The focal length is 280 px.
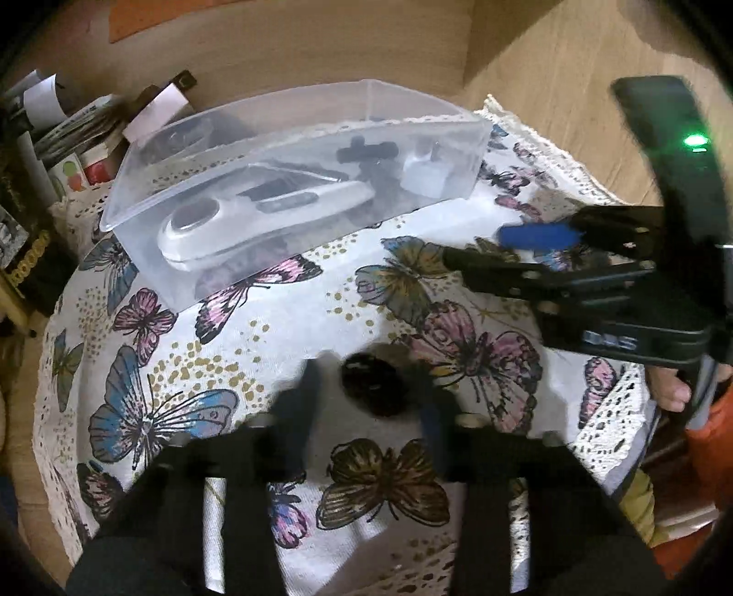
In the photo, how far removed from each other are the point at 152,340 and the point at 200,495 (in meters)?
0.109

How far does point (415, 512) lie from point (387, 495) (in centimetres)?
1.4

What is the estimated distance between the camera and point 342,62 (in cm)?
27.9

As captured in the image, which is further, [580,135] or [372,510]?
[580,135]

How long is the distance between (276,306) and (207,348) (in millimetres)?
43

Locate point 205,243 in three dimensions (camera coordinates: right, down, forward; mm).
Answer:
(-79, -26, 121)

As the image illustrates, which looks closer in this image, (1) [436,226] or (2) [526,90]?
(1) [436,226]

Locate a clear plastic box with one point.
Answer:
[138,220]

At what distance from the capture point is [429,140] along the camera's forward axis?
155 mm

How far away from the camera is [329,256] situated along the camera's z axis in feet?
0.558

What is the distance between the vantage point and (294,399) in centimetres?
9.1

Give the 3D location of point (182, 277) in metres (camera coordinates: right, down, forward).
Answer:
(-0.096, -0.010, 0.125)

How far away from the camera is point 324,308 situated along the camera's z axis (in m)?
0.145

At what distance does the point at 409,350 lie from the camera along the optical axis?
0.443ft

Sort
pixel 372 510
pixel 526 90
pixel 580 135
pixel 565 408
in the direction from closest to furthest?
pixel 372 510, pixel 565 408, pixel 580 135, pixel 526 90

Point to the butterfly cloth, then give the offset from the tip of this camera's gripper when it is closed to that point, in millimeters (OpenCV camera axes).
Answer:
(284, 321), offset (-41, -22, 9)

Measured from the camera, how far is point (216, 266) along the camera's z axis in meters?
0.136

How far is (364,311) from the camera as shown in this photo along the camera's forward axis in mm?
146
